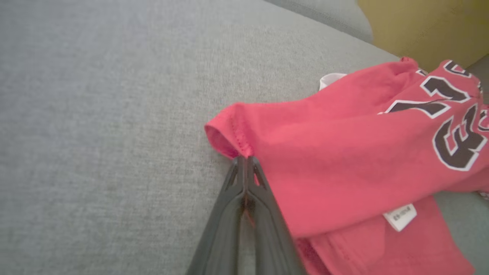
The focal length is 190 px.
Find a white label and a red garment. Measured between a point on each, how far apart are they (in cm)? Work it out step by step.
White label: pixel (399, 217), depth ≈ 11.6 cm
Red garment: pixel (362, 147), depth ≈ 11.2 cm
Gap in the image plane ≈ 5.3 cm
Depth gap = 11.6 - 11.2 = 0.4 cm
Straight-line distance = √(gap in the image plane² + depth gap²) = √(5.3² + 0.4²) = 5.3 cm
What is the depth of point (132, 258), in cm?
8.2
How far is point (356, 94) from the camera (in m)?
0.162
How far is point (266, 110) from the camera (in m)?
0.123
